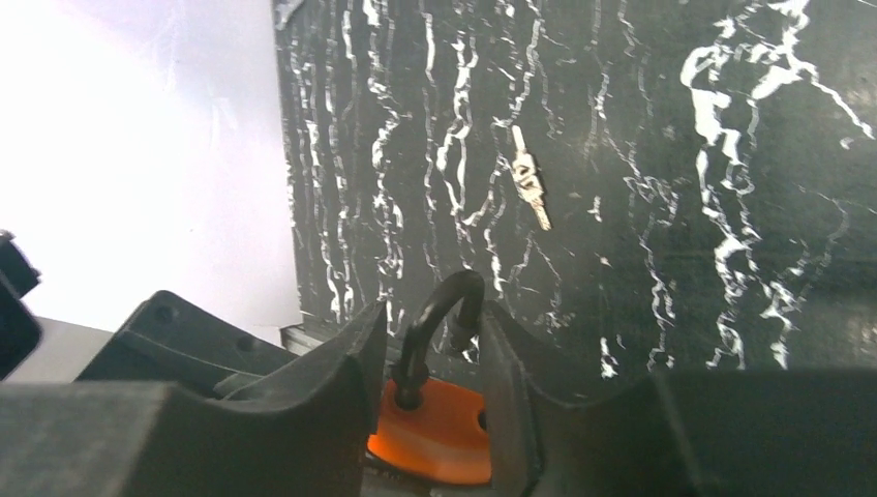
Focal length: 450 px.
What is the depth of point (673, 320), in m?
0.266
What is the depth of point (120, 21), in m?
0.581
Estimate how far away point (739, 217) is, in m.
0.234
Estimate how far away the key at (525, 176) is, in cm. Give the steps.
Real span ≈ 7.6 cm
Edge pixels: (513, 136), (542, 229)
Apparent span = sqrt((542 - 513)^2 + (229 - 136)^2) = 97 px
Depth = focal length * real span / apparent span = 450 * 7.6 / 97 = 35.3 cm
